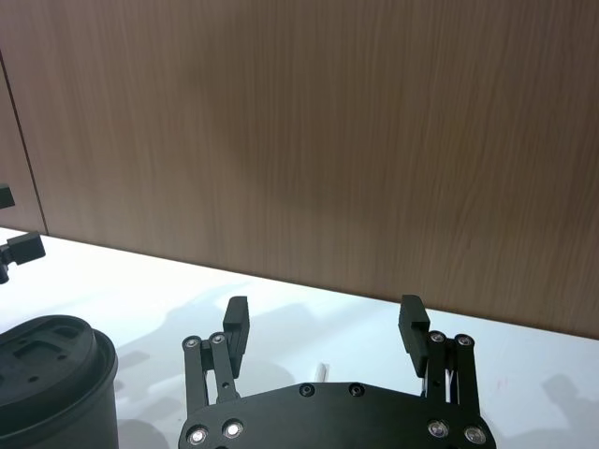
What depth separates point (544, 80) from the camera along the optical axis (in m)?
0.319

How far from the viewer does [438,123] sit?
361 millimetres

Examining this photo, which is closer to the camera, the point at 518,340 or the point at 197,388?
the point at 197,388

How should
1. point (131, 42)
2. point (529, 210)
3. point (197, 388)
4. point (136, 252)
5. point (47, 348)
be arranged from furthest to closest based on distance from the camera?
point (136, 252) → point (131, 42) → point (529, 210) → point (47, 348) → point (197, 388)

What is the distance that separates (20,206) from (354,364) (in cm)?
60.5

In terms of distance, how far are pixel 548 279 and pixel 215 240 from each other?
15.61 inches

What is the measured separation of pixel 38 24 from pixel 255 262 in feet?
1.367

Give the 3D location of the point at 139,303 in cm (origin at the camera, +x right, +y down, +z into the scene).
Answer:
(-19.4, 9.5, 44.0)

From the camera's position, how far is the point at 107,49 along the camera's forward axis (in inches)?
17.80

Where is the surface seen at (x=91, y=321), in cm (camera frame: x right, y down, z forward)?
(-23.4, 10.8, 40.7)

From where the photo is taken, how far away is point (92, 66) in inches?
18.46

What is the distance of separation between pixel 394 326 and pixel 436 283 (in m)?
0.072

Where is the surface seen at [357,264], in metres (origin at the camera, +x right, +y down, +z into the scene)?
(0.069, 0.048, 0.446)

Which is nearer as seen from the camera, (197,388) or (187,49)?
(197,388)

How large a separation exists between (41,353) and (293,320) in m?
0.248

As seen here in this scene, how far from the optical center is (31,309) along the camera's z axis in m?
0.429

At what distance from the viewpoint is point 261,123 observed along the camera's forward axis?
42.2cm

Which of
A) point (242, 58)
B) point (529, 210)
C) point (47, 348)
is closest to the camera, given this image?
point (47, 348)

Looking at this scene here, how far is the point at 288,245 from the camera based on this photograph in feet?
1.541

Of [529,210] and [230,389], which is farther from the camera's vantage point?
[529,210]

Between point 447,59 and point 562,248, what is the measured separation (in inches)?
8.56

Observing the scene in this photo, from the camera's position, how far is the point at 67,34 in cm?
46.2

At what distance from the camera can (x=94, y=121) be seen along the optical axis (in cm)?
50.0
